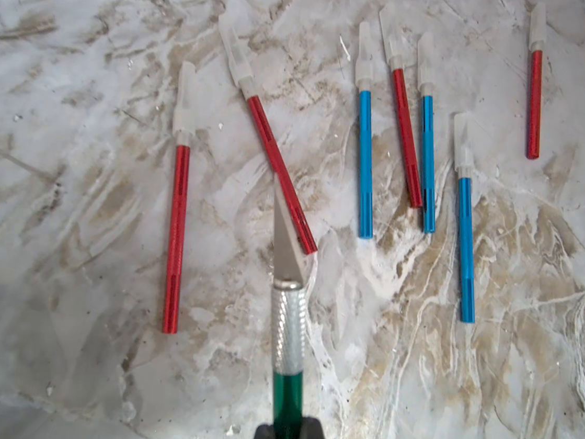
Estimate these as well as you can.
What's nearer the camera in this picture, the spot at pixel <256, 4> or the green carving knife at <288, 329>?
the green carving knife at <288, 329>
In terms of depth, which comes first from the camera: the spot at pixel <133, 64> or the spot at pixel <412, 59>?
the spot at pixel <133, 64>
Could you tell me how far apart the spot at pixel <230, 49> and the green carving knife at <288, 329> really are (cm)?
approximately 19 centimeters
